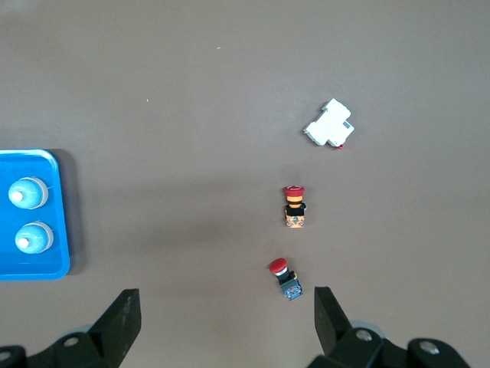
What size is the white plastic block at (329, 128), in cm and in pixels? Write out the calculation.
Real size ≈ 8.3 cm
Edges: (317, 144), (347, 109)
Apparent size = √((347 - 317)² + (144 - 109)²) = 46 px
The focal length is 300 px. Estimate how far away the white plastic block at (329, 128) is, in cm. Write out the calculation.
Distance = focal length · real size / apparent size = 300 · 8.3 / 46 = 54.1 cm
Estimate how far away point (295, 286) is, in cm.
58.7
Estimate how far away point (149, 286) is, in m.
0.62
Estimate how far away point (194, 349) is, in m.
0.64
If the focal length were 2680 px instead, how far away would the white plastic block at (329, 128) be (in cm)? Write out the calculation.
Distance = focal length · real size / apparent size = 2680 · 8.3 / 46 = 483.6 cm
